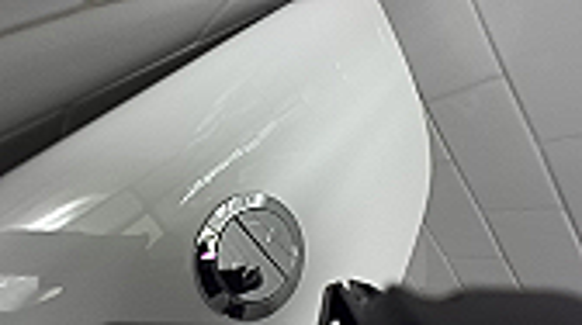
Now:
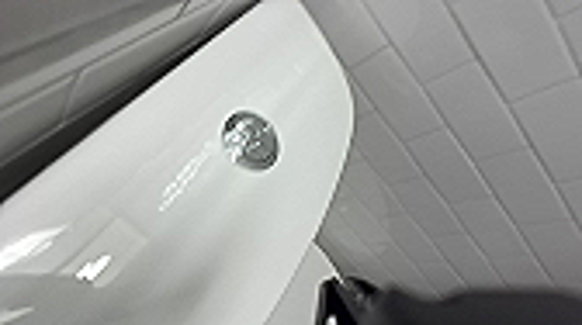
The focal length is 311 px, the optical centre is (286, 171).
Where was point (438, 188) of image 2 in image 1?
[524, 277]
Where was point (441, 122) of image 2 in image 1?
[559, 199]
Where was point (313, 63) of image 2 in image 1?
[383, 97]
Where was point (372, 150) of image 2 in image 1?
[437, 209]
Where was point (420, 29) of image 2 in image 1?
[566, 60]
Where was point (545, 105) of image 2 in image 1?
out of view
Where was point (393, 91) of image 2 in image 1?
[489, 143]
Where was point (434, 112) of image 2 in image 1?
[551, 183]
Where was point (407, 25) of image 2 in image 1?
[541, 52]
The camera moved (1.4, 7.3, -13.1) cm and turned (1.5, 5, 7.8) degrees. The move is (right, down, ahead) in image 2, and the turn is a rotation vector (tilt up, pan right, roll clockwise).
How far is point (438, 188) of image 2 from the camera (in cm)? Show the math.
Same point in image 1: (524, 277)
Lens distortion: small
With the camera's turn undone = (524, 277) rotated by (-1.5, -5, -7.8) degrees = (497, 249)
Disparity in y = 249 - 188 = 61 px
Pixels from centre = 249 - 171 = 78 px
Depth = (focal length · move down - pixels from centre · move ahead) / disparity = (311 · 7.3 - 78 · (-13.1)) / 61 = (2270.3 - (-1021.8)) / 61 = 3292.1 / 61 = 54.0 cm
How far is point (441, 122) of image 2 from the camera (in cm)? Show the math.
Same point in image 1: (559, 199)
Lens distortion: small
With the camera's turn undone = (559, 199) rotated by (-1.5, -5, -7.8) degrees = (516, 172)
Disparity in x = 516 - 441 = 75 px
Pixels from centre = 516 - 286 = 230 px
Depth = (focal length · move right - pixels from centre · move ahead) / disparity = (311 · 1.4 - 230 · (-13.1)) / 75 = (435.4 - (-3013)) / 75 = 3448.4 / 75 = 46.0 cm
